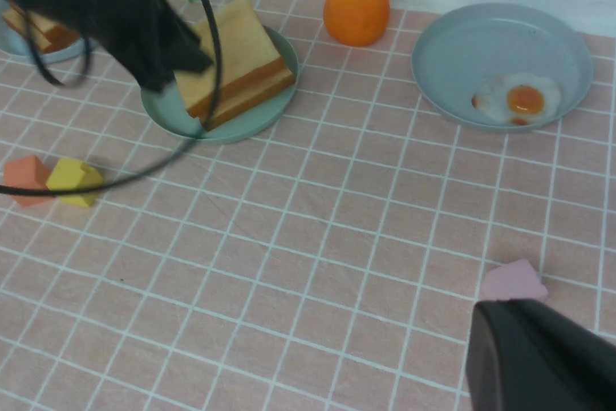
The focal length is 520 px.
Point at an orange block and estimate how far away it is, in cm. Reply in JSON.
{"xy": [27, 173], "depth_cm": 53.6}
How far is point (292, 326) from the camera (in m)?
0.455
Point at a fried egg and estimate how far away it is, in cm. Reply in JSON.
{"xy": [516, 99], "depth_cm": 53.9}
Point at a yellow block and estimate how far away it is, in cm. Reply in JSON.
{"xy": [73, 176], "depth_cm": 52.7}
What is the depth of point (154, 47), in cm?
42.3
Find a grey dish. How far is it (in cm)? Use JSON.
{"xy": [493, 39], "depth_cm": 59.6}
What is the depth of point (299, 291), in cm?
47.1
